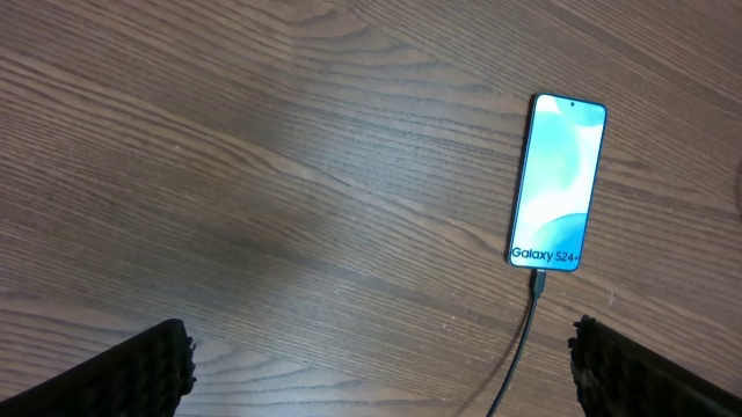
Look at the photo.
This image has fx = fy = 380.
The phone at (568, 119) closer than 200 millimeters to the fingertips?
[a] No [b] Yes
a
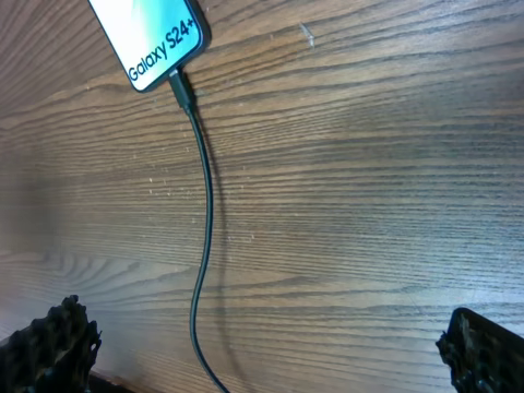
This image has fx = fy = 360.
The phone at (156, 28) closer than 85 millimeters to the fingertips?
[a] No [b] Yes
a
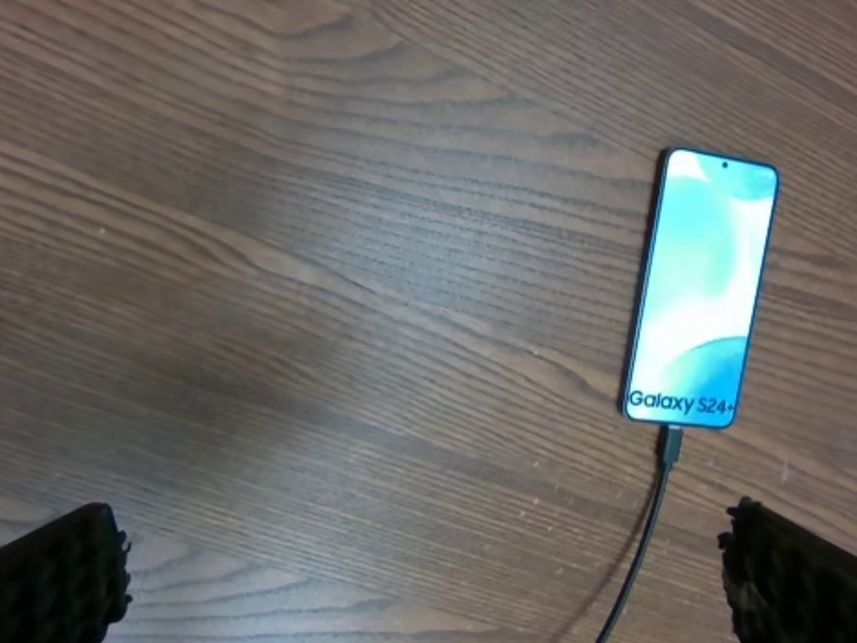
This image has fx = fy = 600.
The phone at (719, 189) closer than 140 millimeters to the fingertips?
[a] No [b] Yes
a
